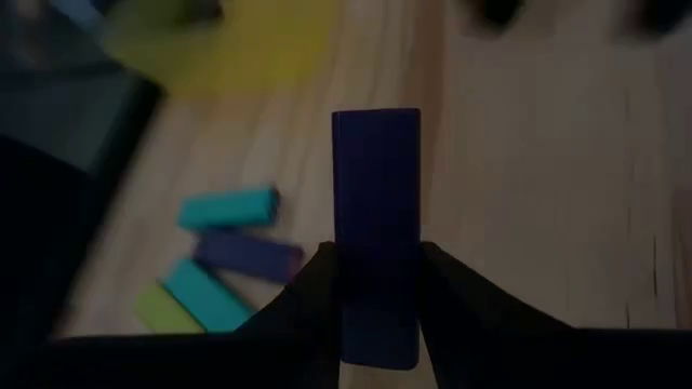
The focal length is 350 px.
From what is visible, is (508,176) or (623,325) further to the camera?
(508,176)

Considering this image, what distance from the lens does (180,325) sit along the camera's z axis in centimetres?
21.4

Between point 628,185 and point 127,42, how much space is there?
377mm

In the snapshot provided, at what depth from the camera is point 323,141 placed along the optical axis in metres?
0.248

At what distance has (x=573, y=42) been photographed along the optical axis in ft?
0.675

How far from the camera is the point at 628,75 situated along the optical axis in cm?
18.7

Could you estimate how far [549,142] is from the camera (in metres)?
0.188

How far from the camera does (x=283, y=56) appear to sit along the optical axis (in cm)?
26.3

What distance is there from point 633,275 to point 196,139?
30.9 centimetres

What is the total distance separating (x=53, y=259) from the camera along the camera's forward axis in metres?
0.283

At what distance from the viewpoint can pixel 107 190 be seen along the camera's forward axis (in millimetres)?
306

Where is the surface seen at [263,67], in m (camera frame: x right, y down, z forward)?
(-0.067, -0.103, 0.276)

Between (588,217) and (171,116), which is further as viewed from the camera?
(171,116)

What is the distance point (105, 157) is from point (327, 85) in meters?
0.212

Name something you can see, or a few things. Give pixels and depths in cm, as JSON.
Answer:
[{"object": "purple block", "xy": [375, 205], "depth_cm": 9.6}]

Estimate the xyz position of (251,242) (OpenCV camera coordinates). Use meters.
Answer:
(-0.060, 0.028, 0.219)

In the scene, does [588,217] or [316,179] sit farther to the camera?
[316,179]

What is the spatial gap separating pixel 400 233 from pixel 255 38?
0.212 m
